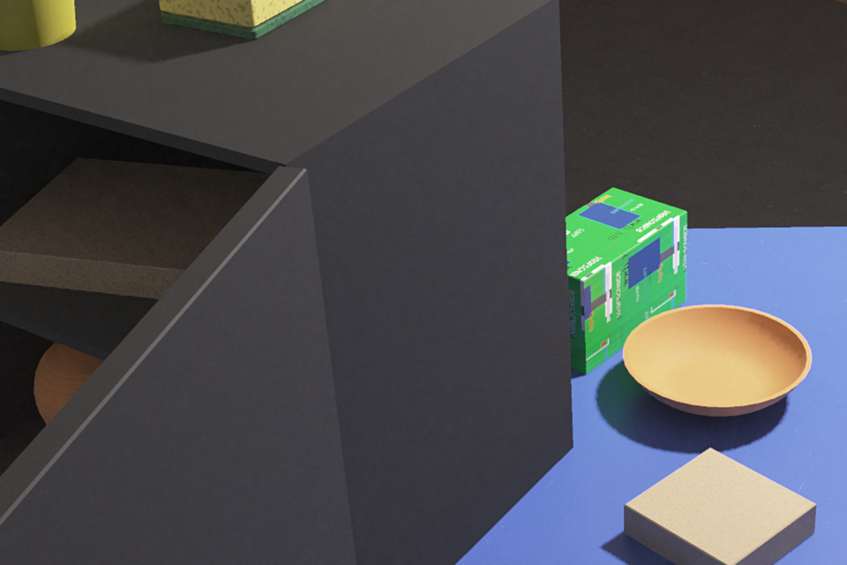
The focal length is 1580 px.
[request] camera to the point at (112, 290) distance pls
[reply] about 912 millimeters
[request] What depth would a depth sensor at the camera report for the bowl at (716, 359)?
[reply] about 1080 millimeters
[request] Distance to the point at (731, 48) exceeds distance to the point at (26, 116) by how much?
[reply] about 2281 millimeters
[request] The point at (732, 96) and the box at (621, 271): distance?
[reply] about 2091 millimeters
